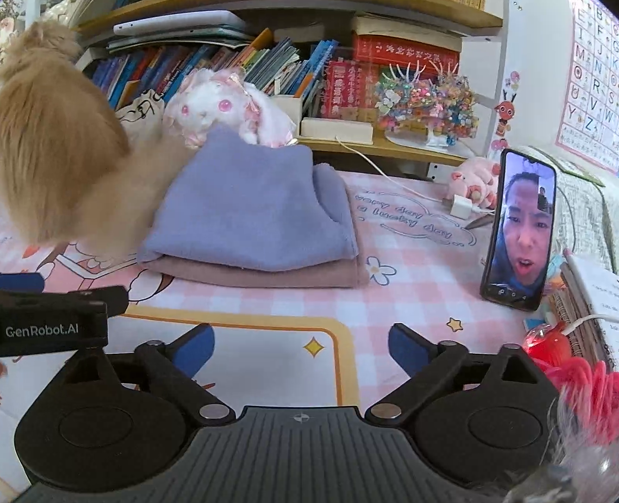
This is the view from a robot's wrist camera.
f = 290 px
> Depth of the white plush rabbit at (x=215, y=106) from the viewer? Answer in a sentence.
Looking through the camera, the white plush rabbit at (x=215, y=106) is about 352 millimeters away.
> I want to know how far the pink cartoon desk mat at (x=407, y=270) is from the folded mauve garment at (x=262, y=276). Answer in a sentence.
The distance from the pink cartoon desk mat at (x=407, y=270) to the folded mauve garment at (x=262, y=276) is 143 millimeters.
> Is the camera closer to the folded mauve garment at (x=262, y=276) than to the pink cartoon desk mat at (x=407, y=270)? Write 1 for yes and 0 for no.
1
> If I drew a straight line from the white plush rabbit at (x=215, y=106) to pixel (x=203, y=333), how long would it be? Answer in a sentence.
Going straight from the white plush rabbit at (x=215, y=106) to pixel (x=203, y=333) covers 345 millimeters.
